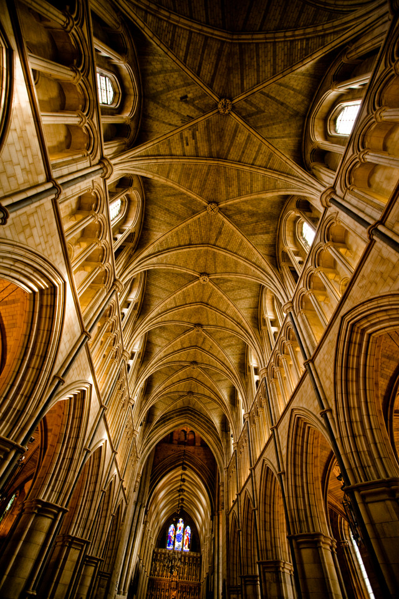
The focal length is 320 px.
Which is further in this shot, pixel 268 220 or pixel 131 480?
pixel 131 480

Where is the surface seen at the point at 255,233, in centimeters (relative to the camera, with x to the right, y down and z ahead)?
(266, -313, 1537)

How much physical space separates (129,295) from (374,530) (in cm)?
1375

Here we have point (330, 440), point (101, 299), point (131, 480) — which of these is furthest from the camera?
point (131, 480)

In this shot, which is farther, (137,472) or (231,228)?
(137,472)

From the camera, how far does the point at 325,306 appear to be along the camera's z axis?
10.4 metres

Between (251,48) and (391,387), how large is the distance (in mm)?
11349

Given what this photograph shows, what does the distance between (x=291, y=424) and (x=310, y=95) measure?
1130cm

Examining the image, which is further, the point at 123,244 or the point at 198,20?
the point at 123,244

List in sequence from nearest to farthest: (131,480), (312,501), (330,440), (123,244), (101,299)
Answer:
(330,440) < (312,501) < (101,299) < (123,244) < (131,480)

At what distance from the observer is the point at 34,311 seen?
7895 mm

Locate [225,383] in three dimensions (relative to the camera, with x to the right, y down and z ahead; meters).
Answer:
(1.98, 6.25, 24.06)

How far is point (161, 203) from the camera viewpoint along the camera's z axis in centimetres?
1507

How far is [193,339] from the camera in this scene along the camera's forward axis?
22.1 m

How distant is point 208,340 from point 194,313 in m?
2.53

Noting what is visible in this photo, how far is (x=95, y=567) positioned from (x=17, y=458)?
31.2 feet

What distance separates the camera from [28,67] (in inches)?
245

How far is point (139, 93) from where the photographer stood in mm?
11500

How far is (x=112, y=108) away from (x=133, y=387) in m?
14.4

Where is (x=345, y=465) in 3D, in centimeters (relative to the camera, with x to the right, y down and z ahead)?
(322, 365, 711)

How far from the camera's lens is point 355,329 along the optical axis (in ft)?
25.8

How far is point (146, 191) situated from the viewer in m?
14.8

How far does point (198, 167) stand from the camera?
1388 centimetres
